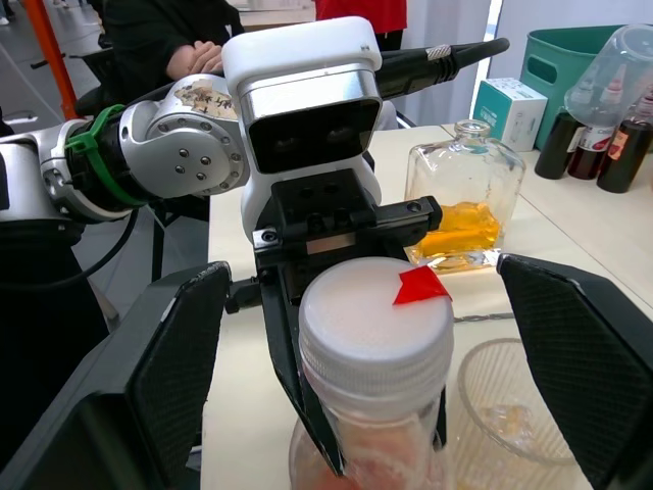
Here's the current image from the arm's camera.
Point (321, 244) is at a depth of 0.15 metres.
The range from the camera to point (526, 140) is 0.61 metres.
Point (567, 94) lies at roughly 0.50 metres from the camera.
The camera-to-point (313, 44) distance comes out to 0.11 metres.
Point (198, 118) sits 0.21 metres from the camera.
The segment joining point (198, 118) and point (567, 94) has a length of 0.49 metres.
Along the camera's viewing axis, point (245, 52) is 0.11 metres out.
